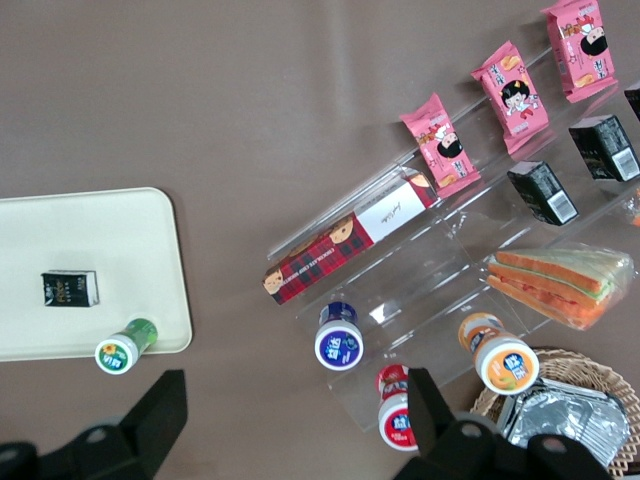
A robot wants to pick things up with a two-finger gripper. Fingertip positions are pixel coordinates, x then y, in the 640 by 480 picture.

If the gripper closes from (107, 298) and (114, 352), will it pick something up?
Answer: No

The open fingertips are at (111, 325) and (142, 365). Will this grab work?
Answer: Yes

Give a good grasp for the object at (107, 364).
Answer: [[108, 328], [143, 364]]

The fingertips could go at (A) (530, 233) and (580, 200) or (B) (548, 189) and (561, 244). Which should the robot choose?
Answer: A

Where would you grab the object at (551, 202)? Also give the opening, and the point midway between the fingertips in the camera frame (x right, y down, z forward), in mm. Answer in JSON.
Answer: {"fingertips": [[511, 211], [570, 176]], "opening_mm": 76, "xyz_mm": [250, -54, 443]}

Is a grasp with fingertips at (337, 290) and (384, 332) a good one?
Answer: No

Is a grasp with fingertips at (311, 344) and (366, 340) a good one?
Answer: Yes

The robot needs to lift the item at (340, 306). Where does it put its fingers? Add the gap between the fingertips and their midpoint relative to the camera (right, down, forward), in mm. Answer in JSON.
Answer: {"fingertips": [[307, 335], [369, 337]], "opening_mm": 75, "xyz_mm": [17, 116, 462]}

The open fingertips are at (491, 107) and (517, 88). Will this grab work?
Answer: No

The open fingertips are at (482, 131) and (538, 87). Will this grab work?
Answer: Yes

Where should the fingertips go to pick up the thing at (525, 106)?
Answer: [[475, 118], [534, 77]]

